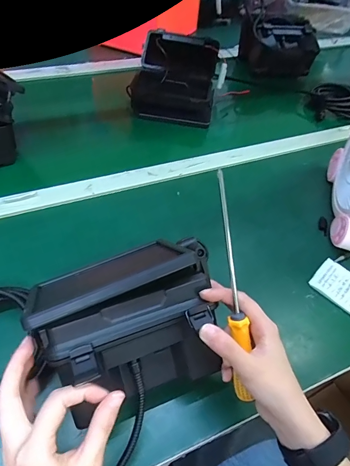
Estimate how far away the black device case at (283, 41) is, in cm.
93.3
